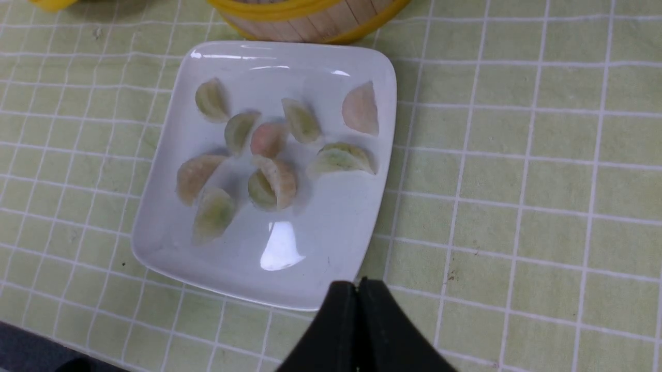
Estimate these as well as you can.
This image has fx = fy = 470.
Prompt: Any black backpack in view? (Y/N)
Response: N

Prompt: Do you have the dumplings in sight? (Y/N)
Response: Y

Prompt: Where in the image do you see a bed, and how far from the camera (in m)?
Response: no bed visible

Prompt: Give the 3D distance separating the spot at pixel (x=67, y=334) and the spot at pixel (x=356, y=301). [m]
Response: 0.484

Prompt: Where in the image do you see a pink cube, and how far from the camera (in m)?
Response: not in the image

